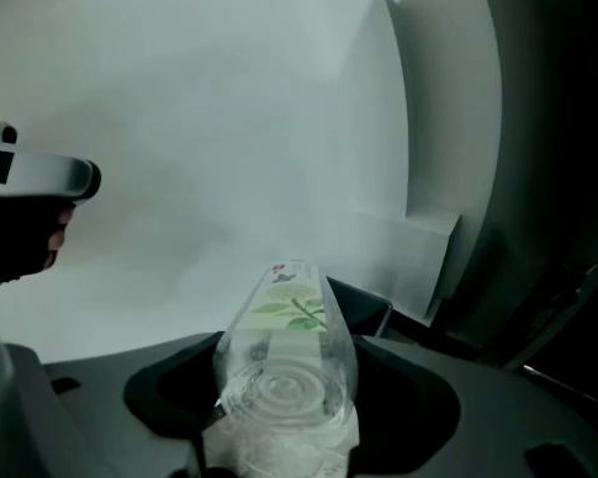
Say the depth of pixel (117, 253). In cm, please. Return JSON. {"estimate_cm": 19.3}
Can you tell how far pixel (127, 213) is from the camera, in cm? Return JSON. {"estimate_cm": 19.2}
Where along the depth axis is pixel (401, 245), counting from the camera, in cm? Return JSON. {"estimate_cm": 41.1}
What is the true 3D distance from pixel (217, 178) to pixel (312, 164), in cm? Return JSON. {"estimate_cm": 19.6}
is pixel (312, 164) behind pixel (194, 217) depth-wise
Return JSON. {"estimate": true}
Check if pixel (217, 178) is closer to camera than pixel (173, 196). Return JSON. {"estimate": false}
How far are pixel (127, 213) and pixel (194, 217) from each other, in cm? Return JSON. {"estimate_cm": 9.5}
